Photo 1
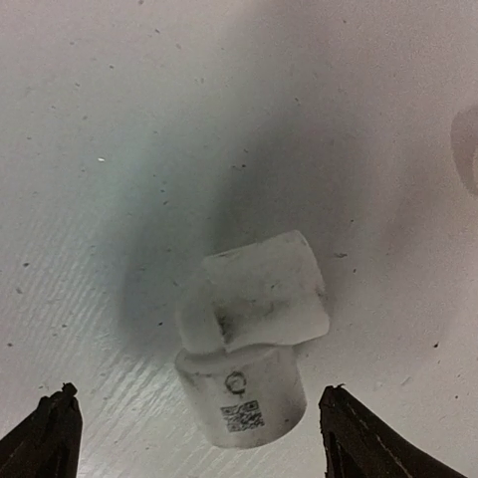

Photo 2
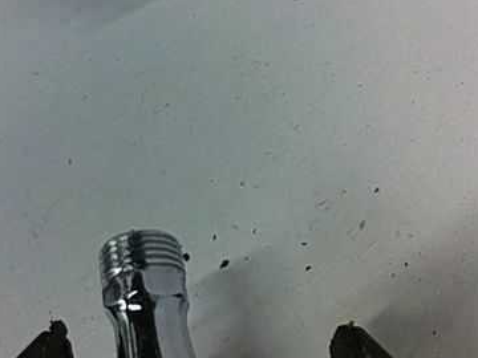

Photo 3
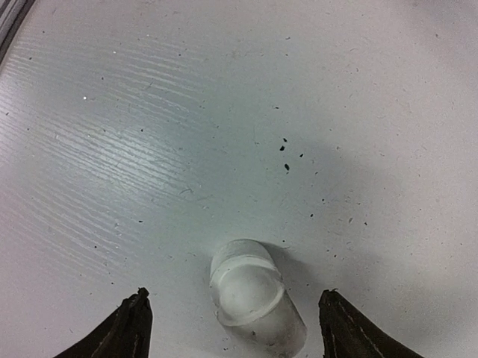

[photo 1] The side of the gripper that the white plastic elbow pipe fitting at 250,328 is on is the right.
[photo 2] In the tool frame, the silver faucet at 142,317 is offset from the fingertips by 1.4 centimeters to the left, 1.4 centimeters up and 0.0 centimeters back.
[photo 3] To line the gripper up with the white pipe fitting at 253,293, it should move 0.6 centimeters to the right and 0.2 centimeters up.
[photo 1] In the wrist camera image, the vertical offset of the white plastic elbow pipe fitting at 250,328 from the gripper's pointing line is 1.9 centimeters up.
